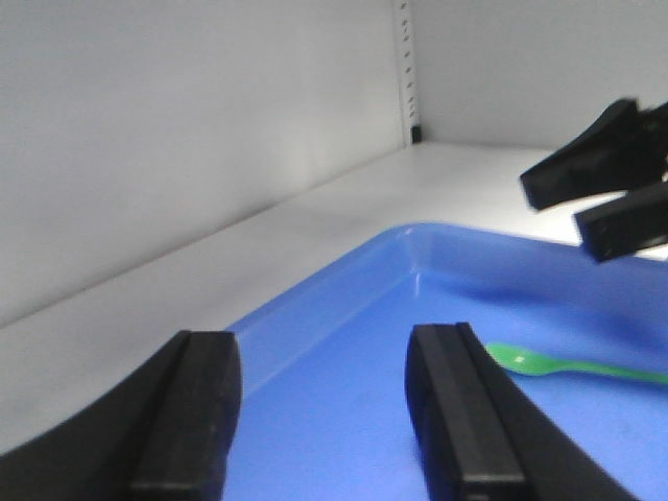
Operator: Could you estimate how far the green spoon at pixel [570, 365] is from the camera, in mm? Format: JSON
Robot: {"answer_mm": 252}
Operator: Which of point [506, 292] and point [440, 397] is at the greater distance from the camera? Format: JSON
Robot: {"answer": "point [506, 292]"}
Operator: How far back from the lens is point [295, 432], in mm? Format: JSON
Robot: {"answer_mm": 241}
Operator: Which is at less depth: point [177, 260] or point [287, 388]? Format: JSON
Robot: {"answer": "point [287, 388]"}
